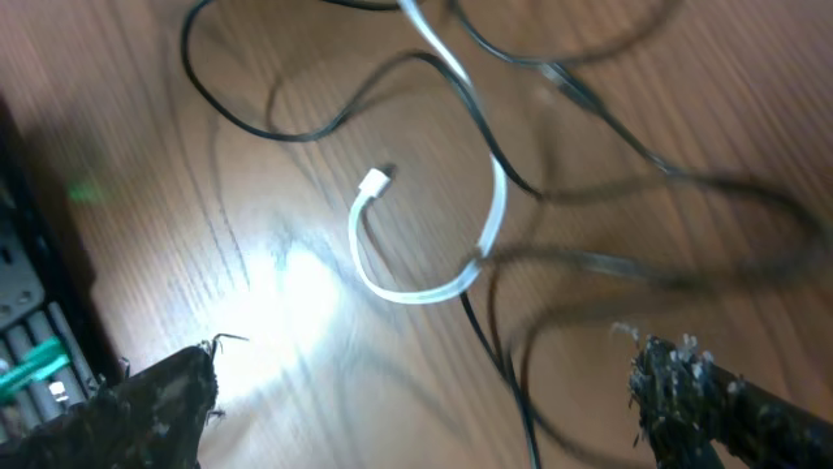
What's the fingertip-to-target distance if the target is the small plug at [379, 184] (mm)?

Measured at the fingertips, my distance to the small plug at [379, 184] is 213 mm.

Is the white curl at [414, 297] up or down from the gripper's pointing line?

To aim directly at the white curl at [414, 297], the end effector must shift, in its own frame, down.

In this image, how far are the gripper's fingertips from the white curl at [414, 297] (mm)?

Distance from the fingertips to the white curl at [414, 297]: 192 mm.

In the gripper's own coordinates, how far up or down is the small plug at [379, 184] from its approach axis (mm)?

The up/down offset of the small plug at [379, 184] from the tool axis, in the gripper frame, is 21 mm down.

